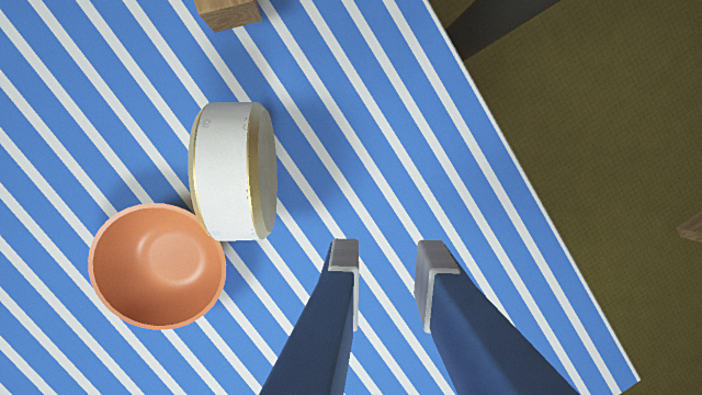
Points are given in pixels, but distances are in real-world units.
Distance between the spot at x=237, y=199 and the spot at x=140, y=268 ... 13.6 cm
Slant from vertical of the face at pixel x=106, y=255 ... 28°
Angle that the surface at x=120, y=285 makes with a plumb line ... 32°
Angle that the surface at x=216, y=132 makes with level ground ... 33°
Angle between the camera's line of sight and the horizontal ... 81°
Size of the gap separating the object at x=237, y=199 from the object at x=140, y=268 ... 0.8 cm
